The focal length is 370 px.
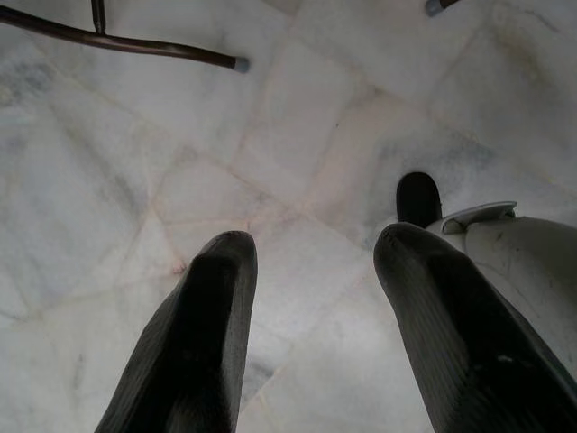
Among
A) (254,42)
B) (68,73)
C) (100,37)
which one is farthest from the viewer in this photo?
(68,73)

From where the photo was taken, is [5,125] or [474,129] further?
[5,125]

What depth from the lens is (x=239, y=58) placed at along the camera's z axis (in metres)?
0.673

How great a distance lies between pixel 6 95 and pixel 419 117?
0.864 m

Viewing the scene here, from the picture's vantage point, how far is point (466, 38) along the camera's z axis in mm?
614

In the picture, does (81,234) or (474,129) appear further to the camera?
(81,234)

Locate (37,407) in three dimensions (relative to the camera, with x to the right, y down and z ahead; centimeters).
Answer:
(-59.4, 45.4, 84.7)

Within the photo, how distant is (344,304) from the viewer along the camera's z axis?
0.679m

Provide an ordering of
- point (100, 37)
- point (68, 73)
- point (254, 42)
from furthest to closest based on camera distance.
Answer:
point (68, 73)
point (254, 42)
point (100, 37)

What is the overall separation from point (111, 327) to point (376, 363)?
0.559 metres

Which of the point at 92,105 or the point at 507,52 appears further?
the point at 92,105

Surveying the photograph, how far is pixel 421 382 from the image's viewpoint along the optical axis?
0.252 ft

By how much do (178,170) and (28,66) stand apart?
41.4 cm

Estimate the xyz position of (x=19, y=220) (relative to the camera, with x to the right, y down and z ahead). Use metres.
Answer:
(-0.605, 0.014, 0.804)

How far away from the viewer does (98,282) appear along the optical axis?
77.4 cm

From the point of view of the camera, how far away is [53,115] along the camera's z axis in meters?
0.767

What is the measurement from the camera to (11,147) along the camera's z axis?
79.6 cm

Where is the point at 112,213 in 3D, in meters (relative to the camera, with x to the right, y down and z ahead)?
(-0.370, -0.002, 0.752)

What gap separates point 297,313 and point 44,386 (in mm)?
636

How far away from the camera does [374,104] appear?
2.108 feet

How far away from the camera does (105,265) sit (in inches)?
30.17

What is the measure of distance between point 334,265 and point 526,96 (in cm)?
43.7

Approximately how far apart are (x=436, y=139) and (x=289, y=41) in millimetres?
317
